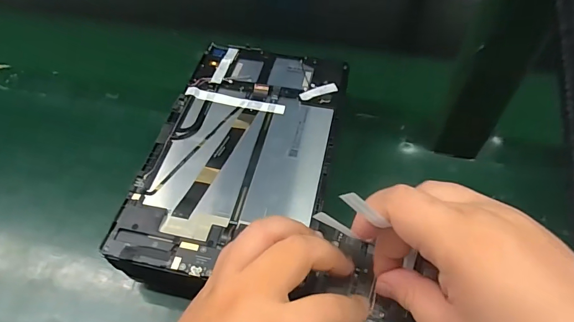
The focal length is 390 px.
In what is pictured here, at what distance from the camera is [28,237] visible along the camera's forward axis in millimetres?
336

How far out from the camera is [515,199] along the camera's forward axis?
0.35 metres

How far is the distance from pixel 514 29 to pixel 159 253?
29.1 centimetres

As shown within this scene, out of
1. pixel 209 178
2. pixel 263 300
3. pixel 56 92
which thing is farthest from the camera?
pixel 56 92

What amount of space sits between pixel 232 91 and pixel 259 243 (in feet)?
0.67

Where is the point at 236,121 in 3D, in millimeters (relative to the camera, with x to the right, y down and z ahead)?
(-45, -35, 345)

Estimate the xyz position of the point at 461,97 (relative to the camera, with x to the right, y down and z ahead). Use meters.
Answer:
(0.140, -0.052, 0.312)

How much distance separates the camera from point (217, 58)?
1.297 ft

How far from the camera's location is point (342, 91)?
0.37 meters

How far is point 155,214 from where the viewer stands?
0.29m

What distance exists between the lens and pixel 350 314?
185 millimetres

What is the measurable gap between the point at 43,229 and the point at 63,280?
54mm

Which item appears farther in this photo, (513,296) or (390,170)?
(390,170)

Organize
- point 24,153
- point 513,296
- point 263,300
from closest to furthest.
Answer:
point 513,296
point 263,300
point 24,153

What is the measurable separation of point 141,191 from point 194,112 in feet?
0.30

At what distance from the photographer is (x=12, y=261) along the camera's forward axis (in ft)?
1.07

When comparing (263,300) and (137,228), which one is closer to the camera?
(263,300)

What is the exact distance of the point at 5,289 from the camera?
1.027ft

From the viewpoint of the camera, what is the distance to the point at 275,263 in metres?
0.19

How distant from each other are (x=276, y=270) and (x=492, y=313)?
9.3 cm

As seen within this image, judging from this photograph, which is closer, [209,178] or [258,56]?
[209,178]

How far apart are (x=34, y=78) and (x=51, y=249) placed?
0.26 meters

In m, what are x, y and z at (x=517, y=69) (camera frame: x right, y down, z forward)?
(0.169, -0.067, 0.284)
